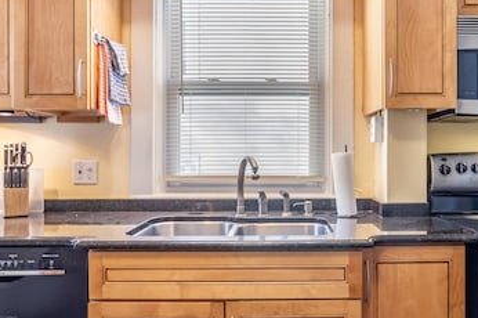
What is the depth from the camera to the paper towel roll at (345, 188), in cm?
224.4
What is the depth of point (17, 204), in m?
2.262
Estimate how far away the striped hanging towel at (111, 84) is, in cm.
227.3
